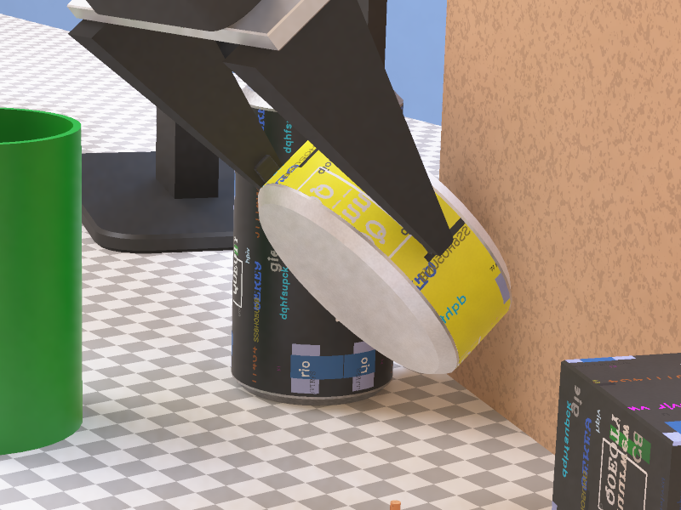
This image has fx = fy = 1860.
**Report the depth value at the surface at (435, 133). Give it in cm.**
about 131.5 centimeters

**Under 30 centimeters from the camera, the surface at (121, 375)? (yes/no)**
no

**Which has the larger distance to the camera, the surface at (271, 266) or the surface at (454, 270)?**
the surface at (271, 266)

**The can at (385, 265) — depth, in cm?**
about 55.8 centimeters

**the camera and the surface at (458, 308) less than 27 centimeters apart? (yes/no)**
no

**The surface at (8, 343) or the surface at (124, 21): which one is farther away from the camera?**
the surface at (8, 343)

